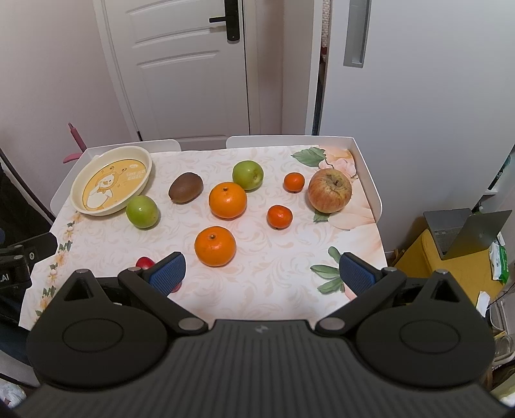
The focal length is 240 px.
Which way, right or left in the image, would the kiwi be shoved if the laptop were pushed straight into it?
left
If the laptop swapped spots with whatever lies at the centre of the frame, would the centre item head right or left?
right
